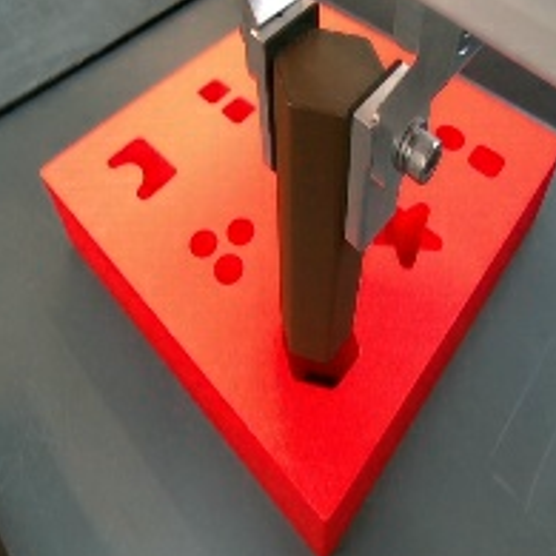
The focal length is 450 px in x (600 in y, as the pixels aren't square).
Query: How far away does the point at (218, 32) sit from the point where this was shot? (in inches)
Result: 17.3
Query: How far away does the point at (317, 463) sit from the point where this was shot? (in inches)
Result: 7.0
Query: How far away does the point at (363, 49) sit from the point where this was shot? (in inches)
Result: 5.1
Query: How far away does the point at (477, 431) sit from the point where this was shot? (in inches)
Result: 9.1
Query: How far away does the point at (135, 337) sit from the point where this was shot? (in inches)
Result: 10.7
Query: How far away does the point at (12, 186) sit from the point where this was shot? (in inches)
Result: 13.6
